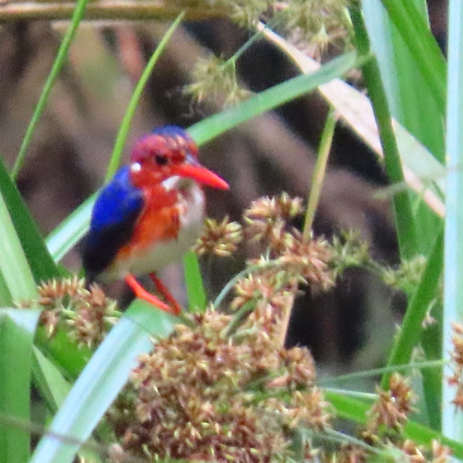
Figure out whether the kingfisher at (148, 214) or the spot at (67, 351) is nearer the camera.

the spot at (67, 351)

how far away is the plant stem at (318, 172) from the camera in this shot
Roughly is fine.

64 cm

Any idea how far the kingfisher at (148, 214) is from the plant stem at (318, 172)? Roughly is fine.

9 cm

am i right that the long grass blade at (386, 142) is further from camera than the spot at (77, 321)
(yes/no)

yes

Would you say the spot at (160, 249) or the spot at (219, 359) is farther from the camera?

the spot at (160, 249)

